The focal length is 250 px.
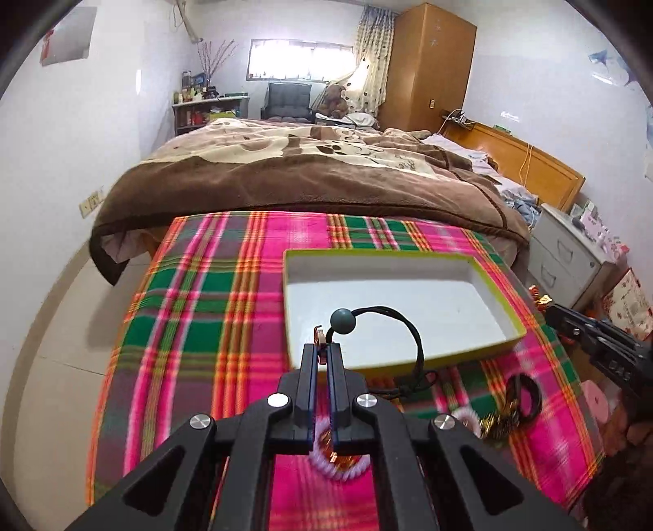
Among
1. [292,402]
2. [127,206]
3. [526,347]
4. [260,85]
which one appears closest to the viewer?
[292,402]

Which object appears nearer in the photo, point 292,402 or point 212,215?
point 292,402

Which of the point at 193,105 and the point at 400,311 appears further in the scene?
the point at 193,105

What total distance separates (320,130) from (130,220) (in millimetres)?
1114

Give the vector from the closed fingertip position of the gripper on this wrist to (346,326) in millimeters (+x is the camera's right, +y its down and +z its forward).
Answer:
(13, -13, 3)

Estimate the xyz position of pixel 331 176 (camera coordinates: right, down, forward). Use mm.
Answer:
(24, -344, 735)

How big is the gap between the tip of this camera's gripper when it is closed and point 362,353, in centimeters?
11.3

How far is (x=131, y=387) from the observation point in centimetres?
16.4

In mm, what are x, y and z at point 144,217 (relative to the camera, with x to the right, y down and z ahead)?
(-520, -198, 575)

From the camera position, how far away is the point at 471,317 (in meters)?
0.286

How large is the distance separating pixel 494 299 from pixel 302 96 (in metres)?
2.759

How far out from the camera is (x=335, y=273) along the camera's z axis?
31.0cm

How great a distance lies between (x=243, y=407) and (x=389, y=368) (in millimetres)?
124

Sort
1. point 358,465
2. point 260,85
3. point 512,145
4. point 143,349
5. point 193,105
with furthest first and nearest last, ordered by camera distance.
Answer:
point 260,85, point 193,105, point 512,145, point 143,349, point 358,465

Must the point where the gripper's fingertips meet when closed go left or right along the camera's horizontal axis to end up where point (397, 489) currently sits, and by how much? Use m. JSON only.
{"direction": "right", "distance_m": 0.016}

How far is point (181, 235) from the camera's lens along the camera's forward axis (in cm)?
33.5

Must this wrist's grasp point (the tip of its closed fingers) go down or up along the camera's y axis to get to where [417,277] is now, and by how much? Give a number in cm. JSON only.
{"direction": "up", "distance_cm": 4.7}

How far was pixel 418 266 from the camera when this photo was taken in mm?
330

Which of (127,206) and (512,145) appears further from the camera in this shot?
(512,145)

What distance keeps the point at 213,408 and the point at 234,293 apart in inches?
5.27

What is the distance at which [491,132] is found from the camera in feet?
4.377

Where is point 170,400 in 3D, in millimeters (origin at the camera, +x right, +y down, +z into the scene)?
(-130, 97, 169)

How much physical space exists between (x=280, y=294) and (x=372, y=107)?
9.492 feet

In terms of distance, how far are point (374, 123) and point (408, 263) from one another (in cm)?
260.8

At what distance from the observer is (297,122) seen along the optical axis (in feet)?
6.503

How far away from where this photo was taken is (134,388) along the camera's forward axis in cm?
16.4

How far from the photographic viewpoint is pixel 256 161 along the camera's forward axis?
706 mm
